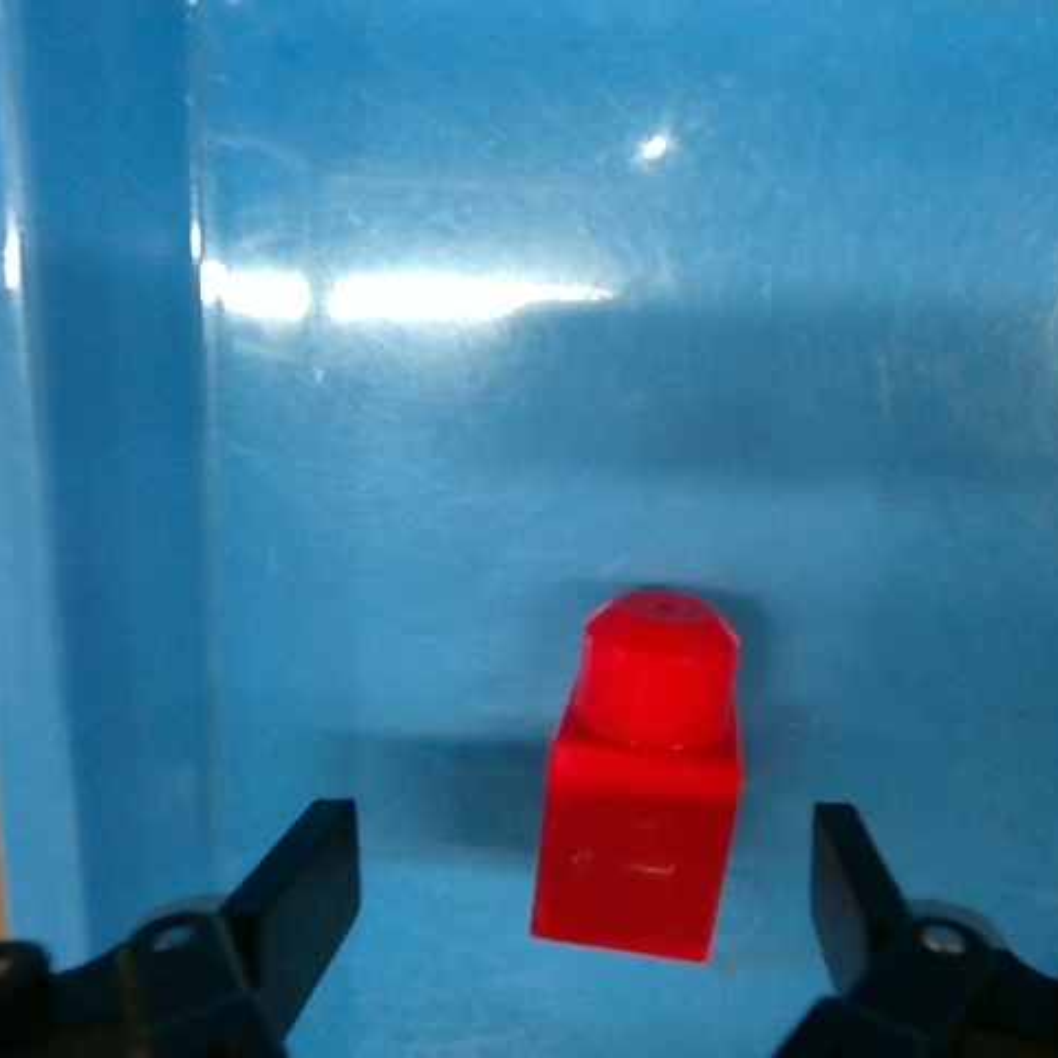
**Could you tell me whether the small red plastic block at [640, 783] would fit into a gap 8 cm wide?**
Yes.

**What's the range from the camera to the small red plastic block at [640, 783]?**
Roughly 13.7 cm.

